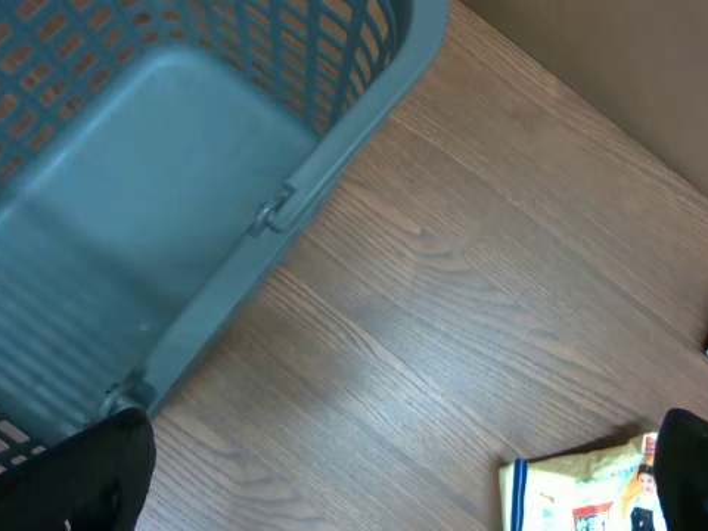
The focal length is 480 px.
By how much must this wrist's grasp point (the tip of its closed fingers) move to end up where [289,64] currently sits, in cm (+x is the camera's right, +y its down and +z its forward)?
(-6.0, -20.2, 31.0)

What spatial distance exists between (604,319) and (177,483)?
18.13 inches

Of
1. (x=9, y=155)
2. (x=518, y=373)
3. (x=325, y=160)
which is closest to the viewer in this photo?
(x=325, y=160)

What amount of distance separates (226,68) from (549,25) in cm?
35.3

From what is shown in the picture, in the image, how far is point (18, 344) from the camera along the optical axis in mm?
441

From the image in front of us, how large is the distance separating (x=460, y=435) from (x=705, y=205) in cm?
40.1

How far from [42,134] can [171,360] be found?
0.35m

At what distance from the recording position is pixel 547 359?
0.49 m

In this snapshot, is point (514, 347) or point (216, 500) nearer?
point (216, 500)

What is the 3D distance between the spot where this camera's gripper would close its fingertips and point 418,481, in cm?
41.4

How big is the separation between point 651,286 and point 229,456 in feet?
1.58

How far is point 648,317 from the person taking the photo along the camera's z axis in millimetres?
507

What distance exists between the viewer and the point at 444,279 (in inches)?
19.67

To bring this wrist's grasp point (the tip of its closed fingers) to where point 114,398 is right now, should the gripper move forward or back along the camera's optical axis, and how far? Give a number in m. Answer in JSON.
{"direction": "forward", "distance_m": 0.100}

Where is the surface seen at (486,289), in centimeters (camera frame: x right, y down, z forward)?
(14.1, 2.6, 50.1)

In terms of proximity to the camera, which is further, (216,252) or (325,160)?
(216,252)

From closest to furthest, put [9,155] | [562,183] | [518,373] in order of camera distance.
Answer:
1. [9,155]
2. [518,373]
3. [562,183]

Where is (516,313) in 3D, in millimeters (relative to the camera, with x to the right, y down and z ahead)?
(174, 51, 498)

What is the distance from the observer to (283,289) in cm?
48.7

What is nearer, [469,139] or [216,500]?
[216,500]

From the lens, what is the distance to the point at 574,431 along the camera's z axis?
481 millimetres

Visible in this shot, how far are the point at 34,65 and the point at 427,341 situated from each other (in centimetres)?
41.0

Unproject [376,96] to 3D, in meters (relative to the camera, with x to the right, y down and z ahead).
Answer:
(0.011, -0.079, 0.224)

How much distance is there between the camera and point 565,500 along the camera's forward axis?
430 mm

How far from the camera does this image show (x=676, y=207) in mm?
533

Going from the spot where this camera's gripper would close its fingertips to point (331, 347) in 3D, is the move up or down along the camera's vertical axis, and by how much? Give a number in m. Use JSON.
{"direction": "down", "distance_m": 0.047}

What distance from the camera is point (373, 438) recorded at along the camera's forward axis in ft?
1.54
